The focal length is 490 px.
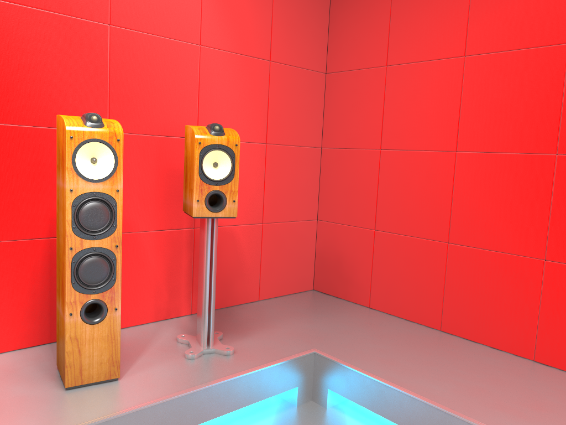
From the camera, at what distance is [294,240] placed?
10.8 feet

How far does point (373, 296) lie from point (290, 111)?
129 centimetres

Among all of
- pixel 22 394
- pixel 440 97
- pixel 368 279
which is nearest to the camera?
pixel 22 394

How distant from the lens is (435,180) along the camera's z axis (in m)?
2.74

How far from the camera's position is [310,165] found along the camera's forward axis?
332cm

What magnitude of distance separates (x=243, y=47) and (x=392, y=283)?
1.65 meters

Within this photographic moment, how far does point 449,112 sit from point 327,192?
1000 millimetres

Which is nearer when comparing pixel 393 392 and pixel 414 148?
pixel 393 392

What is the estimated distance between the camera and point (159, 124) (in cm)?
254

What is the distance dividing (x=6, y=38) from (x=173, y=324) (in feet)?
5.12

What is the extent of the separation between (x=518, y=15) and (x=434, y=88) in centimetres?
53

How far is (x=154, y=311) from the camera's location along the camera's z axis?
8.69 ft

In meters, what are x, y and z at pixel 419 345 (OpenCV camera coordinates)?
(0.70, 0.68, 2.52)

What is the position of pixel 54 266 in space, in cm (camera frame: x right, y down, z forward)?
(-106, 25, 227)

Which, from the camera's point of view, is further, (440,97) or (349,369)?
(440,97)

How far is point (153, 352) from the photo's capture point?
2.26m

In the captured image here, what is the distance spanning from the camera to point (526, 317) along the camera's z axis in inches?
94.6

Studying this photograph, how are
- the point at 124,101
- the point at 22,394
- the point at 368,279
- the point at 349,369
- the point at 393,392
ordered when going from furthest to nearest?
1. the point at 368,279
2. the point at 124,101
3. the point at 349,369
4. the point at 393,392
5. the point at 22,394

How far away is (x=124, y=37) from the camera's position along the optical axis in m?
2.37

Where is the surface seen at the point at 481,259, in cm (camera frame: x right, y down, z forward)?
(104, 24, 256)

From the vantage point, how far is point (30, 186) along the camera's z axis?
2165 mm

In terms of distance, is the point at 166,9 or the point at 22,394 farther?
the point at 166,9

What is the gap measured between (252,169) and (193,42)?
80cm
